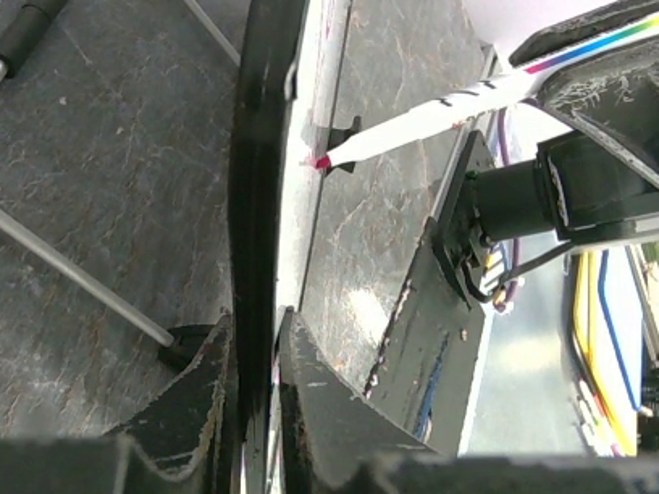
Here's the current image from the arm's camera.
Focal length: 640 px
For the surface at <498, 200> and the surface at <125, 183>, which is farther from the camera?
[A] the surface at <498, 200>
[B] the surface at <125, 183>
A
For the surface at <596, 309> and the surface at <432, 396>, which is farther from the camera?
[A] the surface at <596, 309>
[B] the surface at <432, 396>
A
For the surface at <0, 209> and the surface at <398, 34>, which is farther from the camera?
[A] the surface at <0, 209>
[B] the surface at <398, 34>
B
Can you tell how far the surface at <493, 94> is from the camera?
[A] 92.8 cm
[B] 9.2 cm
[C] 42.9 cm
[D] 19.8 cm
D
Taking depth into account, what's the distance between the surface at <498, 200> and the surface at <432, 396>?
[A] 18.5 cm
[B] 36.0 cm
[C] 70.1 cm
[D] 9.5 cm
A
